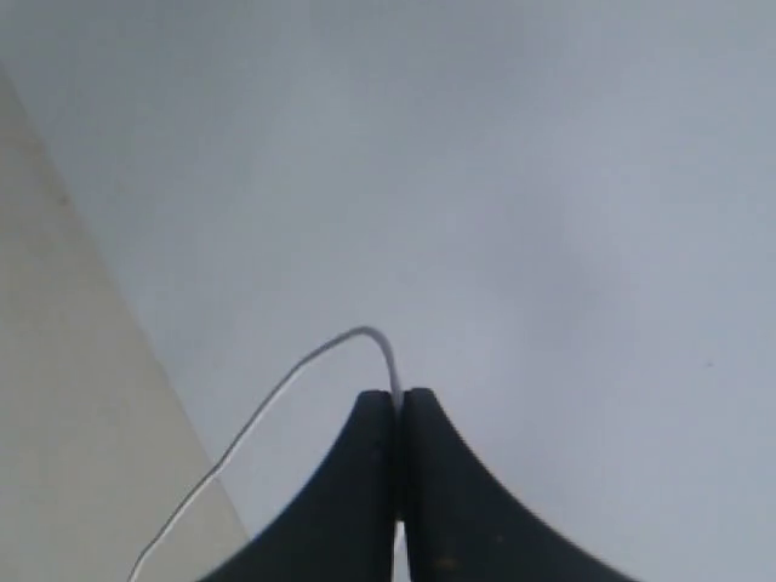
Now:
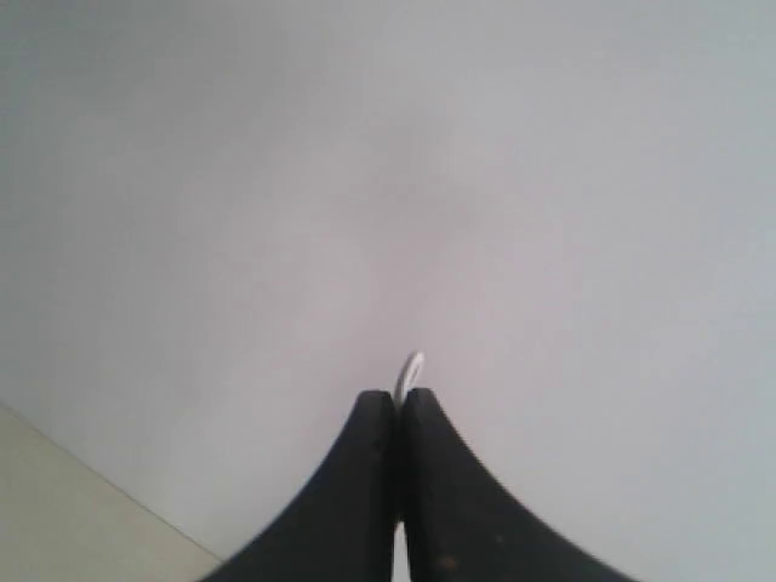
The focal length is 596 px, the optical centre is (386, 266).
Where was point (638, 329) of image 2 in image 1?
out of view
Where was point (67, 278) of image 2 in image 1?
[223, 205]
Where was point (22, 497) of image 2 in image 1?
[106, 401]
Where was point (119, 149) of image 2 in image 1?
[321, 97]
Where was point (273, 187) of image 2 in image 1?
[470, 182]
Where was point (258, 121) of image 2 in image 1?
[479, 110]
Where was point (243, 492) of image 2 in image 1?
hidden
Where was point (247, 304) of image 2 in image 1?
[395, 294]
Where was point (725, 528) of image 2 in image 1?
out of view
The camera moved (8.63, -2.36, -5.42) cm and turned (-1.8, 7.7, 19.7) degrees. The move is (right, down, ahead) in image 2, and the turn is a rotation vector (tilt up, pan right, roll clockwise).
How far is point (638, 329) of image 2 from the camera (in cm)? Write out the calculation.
Match in image 1: out of view, so can't triangulate
Depth by eye ~ 49.3 cm
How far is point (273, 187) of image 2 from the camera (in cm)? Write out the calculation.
Match in image 1: (470, 182)
Lens distortion: small
Corrected for the turn = (470, 182) rotated by (1.8, -7.7, -19.7) degrees = (355, 154)
Parallax in x = 355 - 273 = 82 px
Pixels from centre = 355 - 386 = -31 px
Depth = (focal length * move right - pixels from centre * move ahead) / parallax = (596 * 8.63 - (-31) * (-5.42)) / 82 = (5143.48 - 168.02) / 82 = 4975.46 / 82 = 60.7 cm
